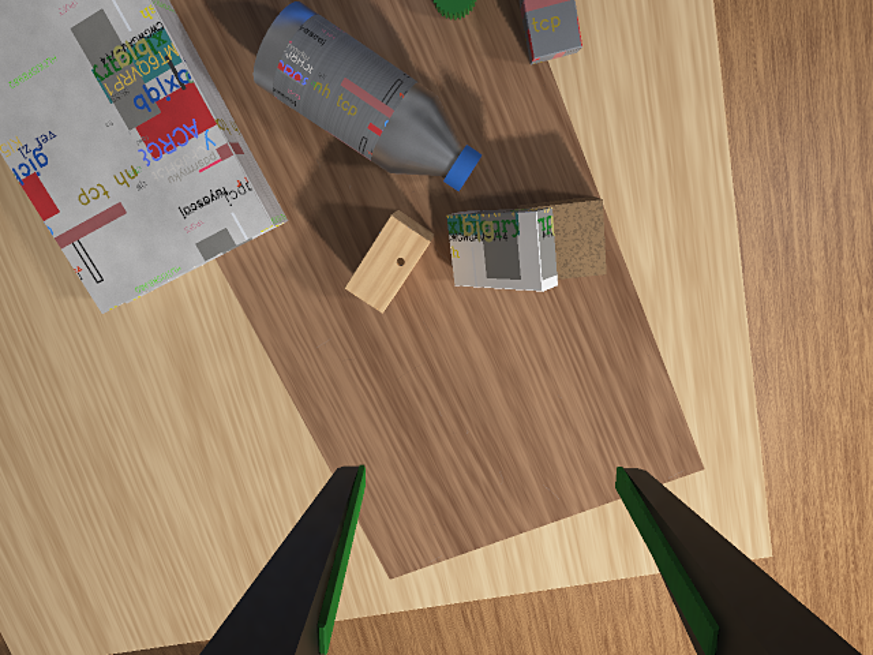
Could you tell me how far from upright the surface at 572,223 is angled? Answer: around 90 deg
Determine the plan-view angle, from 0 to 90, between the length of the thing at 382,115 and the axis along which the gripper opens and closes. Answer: around 33 deg
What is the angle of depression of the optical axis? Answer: around 74 deg
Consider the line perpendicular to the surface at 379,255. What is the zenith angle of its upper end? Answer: around 0 deg
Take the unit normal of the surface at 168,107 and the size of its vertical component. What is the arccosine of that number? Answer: around 0 deg
